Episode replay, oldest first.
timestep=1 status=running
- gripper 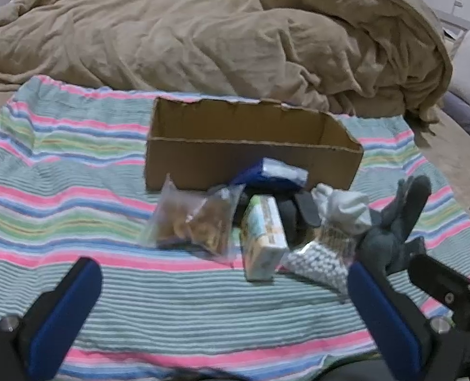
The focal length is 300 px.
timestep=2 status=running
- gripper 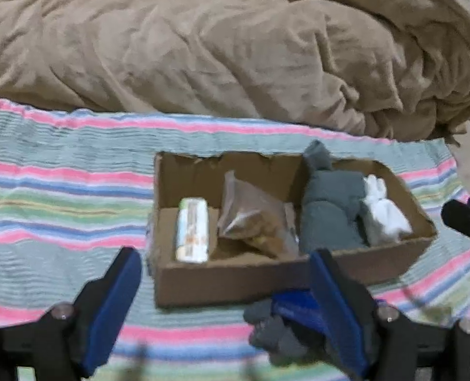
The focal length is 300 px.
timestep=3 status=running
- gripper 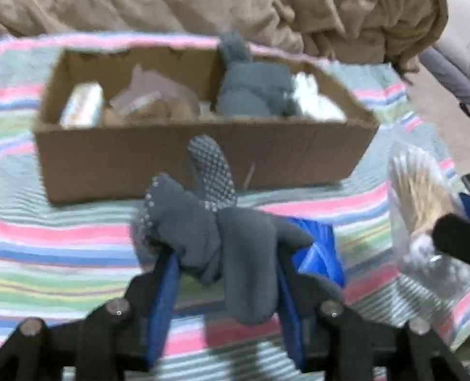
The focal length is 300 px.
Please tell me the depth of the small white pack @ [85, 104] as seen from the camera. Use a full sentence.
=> Along the camera's viewing axis, the small white pack @ [85, 104] is 17.8 centimeters out.
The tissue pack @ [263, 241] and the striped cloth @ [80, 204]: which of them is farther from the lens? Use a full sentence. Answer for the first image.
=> Of the tissue pack @ [263, 241] and the striped cloth @ [80, 204], the one farther from the camera is the striped cloth.
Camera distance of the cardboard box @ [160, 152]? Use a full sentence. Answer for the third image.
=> The camera is separated from the cardboard box @ [160, 152] by 17.0 centimeters.
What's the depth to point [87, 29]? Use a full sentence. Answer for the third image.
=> From the look of it, point [87, 29] is 32.9 centimeters from the camera.
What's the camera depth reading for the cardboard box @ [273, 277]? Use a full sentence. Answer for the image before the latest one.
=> In camera coordinates, the cardboard box @ [273, 277] has a depth of 20.4 centimeters.
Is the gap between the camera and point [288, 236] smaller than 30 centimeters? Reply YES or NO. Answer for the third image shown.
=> YES
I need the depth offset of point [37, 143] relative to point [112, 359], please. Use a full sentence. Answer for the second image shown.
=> Relative to the camera, point [37, 143] is deeper than point [112, 359] by 12.4 centimeters.
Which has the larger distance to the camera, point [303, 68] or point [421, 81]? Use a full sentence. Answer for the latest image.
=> Out of point [303, 68] and point [421, 81], the one further from the camera is point [421, 81].
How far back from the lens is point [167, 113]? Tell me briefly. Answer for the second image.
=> In camera coordinates, point [167, 113] has a depth of 41.5 centimeters.
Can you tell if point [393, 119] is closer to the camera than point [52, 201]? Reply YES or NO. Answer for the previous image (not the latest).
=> NO
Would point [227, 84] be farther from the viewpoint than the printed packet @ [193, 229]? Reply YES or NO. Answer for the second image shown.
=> YES
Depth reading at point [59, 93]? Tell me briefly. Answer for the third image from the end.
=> In camera coordinates, point [59, 93] has a depth of 41.9 centimeters.
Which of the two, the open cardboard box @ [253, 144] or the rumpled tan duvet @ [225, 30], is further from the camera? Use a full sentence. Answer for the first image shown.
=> Of the two, the open cardboard box @ [253, 144] and the rumpled tan duvet @ [225, 30], the farther is the rumpled tan duvet.
